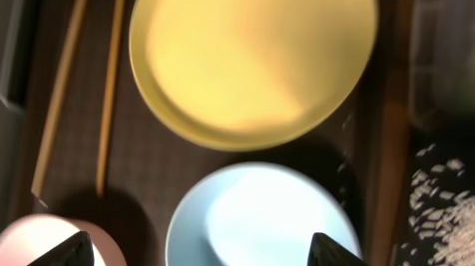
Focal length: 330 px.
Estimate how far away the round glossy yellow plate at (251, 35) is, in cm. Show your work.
Physical size ≈ 17.8 cm
Edge pixels: (131, 57), (368, 57)
Apparent size = 368 - 131 = 237 px
Depth = focal length × physical size / apparent size = 330 × 17.8 / 237 = 24.8 cm
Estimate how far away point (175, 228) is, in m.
0.219
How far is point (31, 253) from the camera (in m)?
0.279
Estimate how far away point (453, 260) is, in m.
0.209
